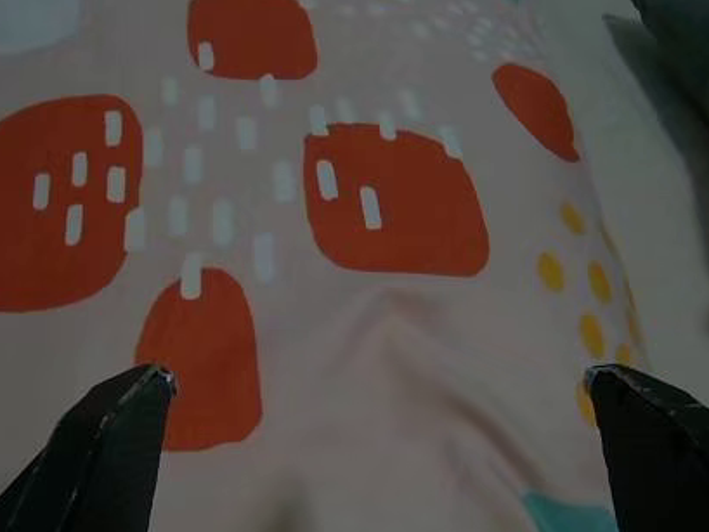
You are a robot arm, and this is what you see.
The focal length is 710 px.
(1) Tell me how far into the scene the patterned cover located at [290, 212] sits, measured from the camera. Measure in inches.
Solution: Around 9.5 in.
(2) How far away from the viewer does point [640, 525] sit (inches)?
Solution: Around 3.6 in.
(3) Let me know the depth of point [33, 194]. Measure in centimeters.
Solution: Around 24.5 cm.
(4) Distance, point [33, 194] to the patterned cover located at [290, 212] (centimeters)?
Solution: Around 9.2 cm.
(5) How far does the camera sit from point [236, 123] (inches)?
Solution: Around 10.3 in.
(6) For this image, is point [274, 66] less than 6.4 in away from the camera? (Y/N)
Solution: N.
